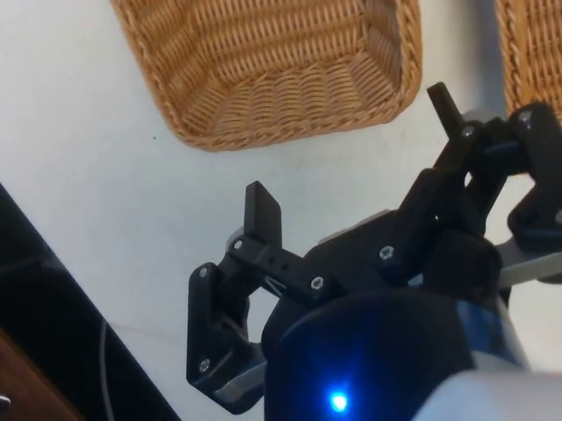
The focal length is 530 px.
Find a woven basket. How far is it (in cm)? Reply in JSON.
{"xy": [244, 74], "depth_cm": 44.0}
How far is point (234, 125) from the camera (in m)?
0.428
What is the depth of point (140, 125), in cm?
49.3
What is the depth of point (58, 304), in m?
0.852
